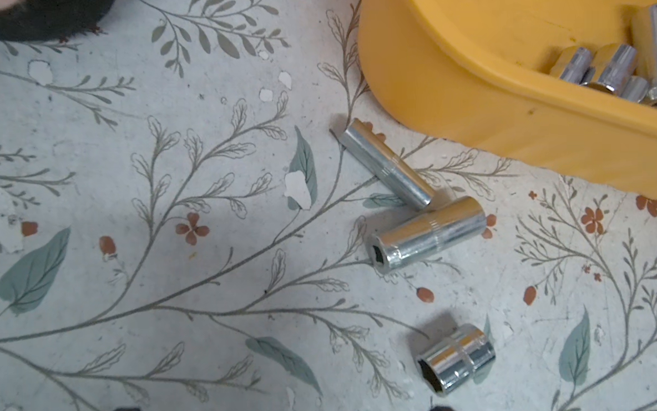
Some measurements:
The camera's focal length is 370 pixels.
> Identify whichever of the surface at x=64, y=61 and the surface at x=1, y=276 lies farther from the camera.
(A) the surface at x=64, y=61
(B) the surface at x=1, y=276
(A) the surface at x=64, y=61
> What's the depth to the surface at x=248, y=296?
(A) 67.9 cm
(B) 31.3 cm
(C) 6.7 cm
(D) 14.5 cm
(D) 14.5 cm
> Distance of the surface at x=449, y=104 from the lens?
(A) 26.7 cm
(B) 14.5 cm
(B) 14.5 cm
